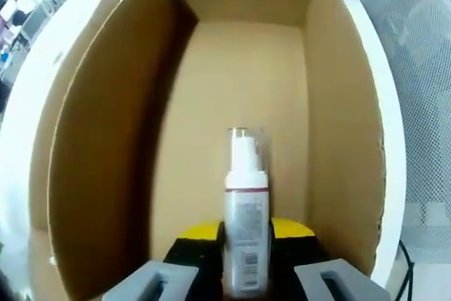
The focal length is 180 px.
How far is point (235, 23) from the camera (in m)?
0.18
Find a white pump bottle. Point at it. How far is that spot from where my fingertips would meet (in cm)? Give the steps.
Where the fingertips would meet: at (243, 209), depth ≈ 12.4 cm
White pump bottle: at (246, 223), depth ≈ 9.8 cm
Forward = object depth − fingertip depth = 9.8 − 12.4 = -2.6 cm
Right of the fingertips ≈ 0.2 cm
Down from the fingertips ≈ -0.2 cm
Straight-line distance = √(forward² + right² + down²) = √((-2.6)² + 0.2² + (-0.2)²) = 2.6 cm
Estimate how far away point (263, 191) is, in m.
0.10
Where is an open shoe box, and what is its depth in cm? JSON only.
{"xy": [103, 150], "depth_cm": 9.4}
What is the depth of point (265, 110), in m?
0.15
